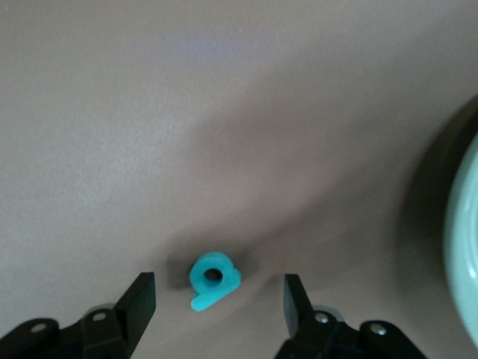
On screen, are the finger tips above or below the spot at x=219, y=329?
above
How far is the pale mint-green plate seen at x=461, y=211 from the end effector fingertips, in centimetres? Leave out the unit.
12
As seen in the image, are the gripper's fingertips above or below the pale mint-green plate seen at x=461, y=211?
below
